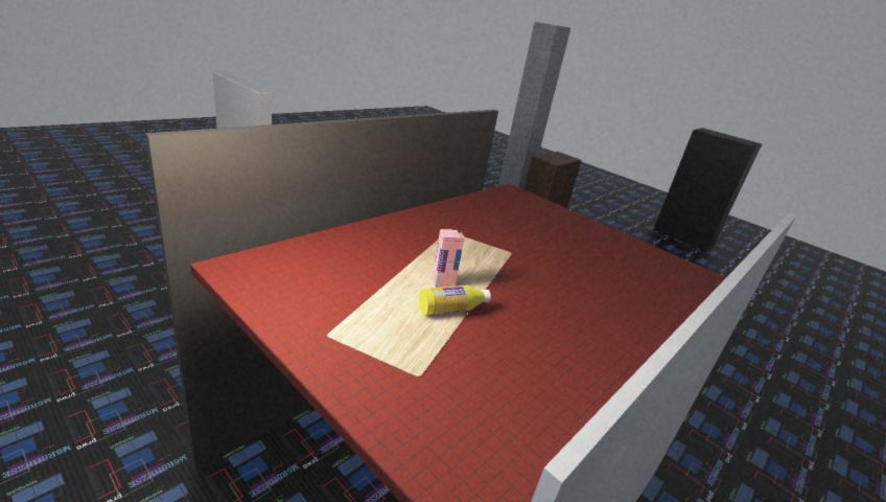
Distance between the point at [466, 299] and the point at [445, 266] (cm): 11.5 cm
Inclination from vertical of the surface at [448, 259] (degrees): 0°
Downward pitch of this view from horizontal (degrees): 28°
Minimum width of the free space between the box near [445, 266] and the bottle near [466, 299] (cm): 5.5 cm
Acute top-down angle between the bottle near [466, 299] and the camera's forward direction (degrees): 65°
